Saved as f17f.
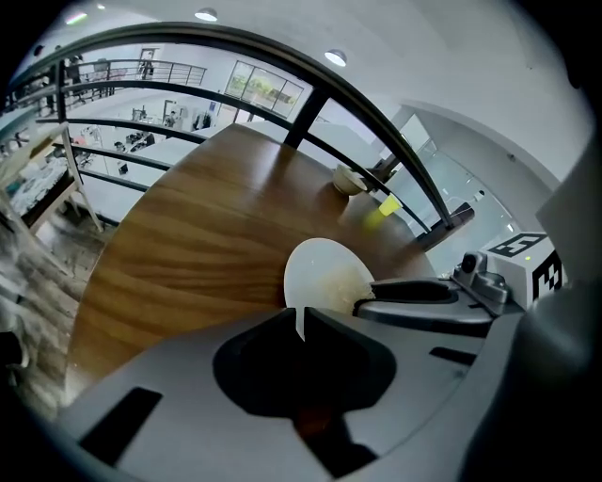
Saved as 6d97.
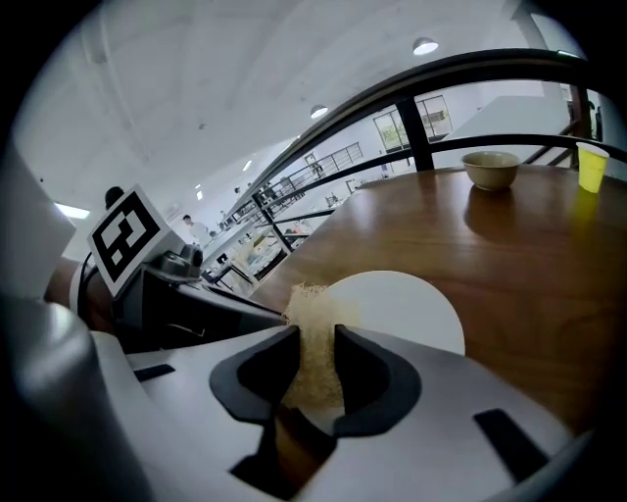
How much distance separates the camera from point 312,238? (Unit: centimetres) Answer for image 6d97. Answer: 36.0 cm
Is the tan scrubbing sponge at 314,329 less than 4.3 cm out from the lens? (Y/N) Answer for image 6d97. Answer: N
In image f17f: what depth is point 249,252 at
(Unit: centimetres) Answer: 15.4 cm
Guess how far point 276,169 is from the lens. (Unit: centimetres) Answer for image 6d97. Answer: 85.0 cm
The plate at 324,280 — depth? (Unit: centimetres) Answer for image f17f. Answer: 15.7 cm
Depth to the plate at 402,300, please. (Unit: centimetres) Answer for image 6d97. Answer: 13.3 cm
